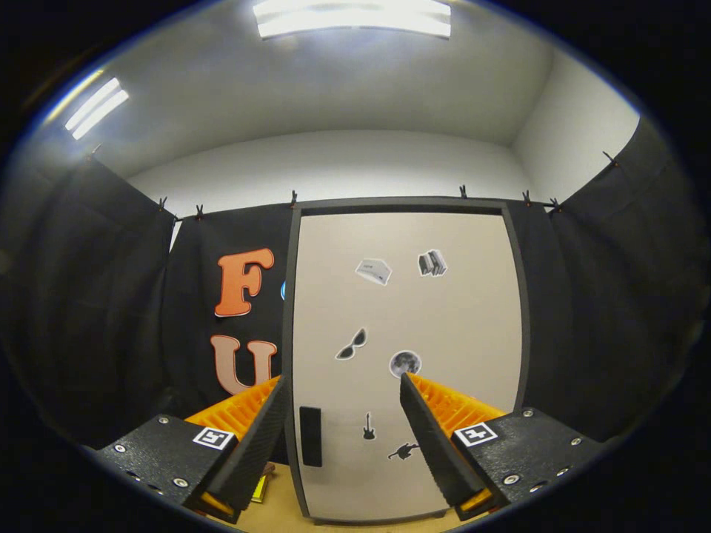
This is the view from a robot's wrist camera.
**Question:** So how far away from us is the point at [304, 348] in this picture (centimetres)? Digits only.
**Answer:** 32.1

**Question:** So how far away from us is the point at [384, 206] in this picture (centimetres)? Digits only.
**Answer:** 38.8

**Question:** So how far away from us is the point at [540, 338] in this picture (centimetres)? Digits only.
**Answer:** 71.5

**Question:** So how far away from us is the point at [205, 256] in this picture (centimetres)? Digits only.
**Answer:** 86.1

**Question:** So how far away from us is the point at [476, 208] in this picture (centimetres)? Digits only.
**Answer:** 38.2

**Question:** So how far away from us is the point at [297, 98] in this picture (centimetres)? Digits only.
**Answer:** 120.1

